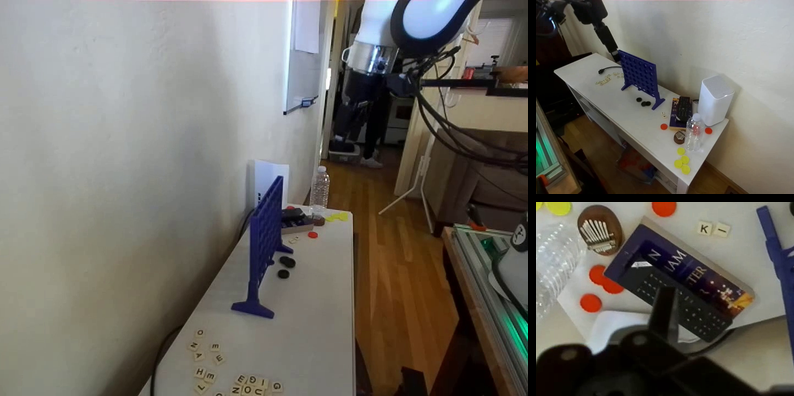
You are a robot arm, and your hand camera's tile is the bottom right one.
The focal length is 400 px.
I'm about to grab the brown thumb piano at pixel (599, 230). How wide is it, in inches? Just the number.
2.1
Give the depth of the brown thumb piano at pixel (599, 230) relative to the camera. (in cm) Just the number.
52.5
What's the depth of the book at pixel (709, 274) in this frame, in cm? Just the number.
54.8
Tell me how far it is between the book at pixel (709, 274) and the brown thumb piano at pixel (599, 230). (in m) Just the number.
0.159
